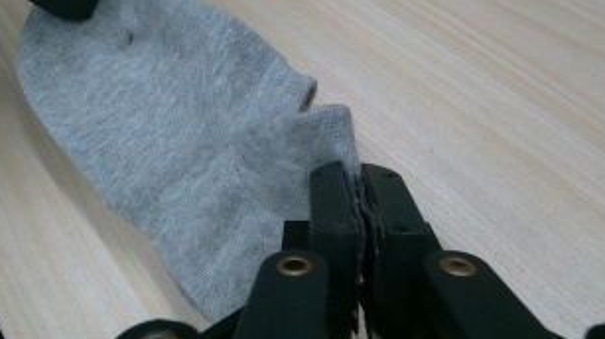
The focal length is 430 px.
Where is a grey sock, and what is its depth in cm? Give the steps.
Location: (168, 97)
Edge pixels: (102, 198), (249, 30)
Apparent size = √((249 − 102)² + (198 − 30)²) = 223 px
True size ≈ 7.8 cm
Distance = focal length × true size ÷ apparent size = 430 × 7.8 ÷ 223 = 15.0 cm
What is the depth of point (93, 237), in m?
0.166
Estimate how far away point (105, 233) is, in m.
0.167
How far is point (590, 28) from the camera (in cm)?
19.6
